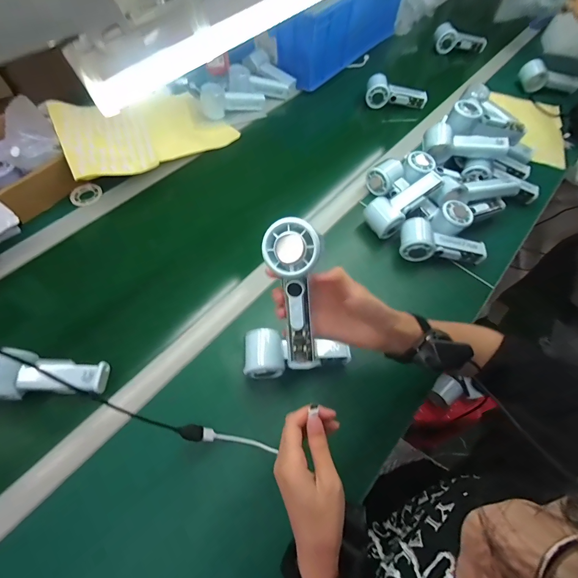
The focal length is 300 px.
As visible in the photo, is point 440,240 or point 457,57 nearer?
point 440,240

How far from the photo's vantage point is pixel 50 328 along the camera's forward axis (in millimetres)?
664

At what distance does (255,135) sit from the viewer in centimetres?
119.3

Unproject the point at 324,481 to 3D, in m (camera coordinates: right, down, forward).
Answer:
(0.032, 0.171, 0.270)

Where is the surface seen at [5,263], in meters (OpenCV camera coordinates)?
(-0.488, -0.044, 0.526)

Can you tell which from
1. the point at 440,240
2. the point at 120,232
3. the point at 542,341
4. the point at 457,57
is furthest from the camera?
the point at 542,341

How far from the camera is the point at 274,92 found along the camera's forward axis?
79.0 cm

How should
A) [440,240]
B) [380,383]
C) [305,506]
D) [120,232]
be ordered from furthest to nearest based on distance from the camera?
[120,232] > [440,240] > [380,383] > [305,506]

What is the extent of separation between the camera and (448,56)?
3.325ft

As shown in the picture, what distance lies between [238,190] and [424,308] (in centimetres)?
97.0

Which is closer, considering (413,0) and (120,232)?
(120,232)

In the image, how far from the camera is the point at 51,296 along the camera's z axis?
0.670 m

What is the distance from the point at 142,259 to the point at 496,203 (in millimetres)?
868

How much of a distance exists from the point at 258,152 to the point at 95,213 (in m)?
0.780

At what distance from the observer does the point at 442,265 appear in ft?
1.878

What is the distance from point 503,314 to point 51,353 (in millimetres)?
1571

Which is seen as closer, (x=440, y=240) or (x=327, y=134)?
(x=440, y=240)

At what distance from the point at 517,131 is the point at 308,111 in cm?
68.7

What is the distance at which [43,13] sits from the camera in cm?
15.3

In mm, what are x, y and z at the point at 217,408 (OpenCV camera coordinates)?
(-105, 175, 447)

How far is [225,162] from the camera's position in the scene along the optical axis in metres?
1.258

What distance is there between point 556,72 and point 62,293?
137.4 cm

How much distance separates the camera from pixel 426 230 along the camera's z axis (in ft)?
1.773
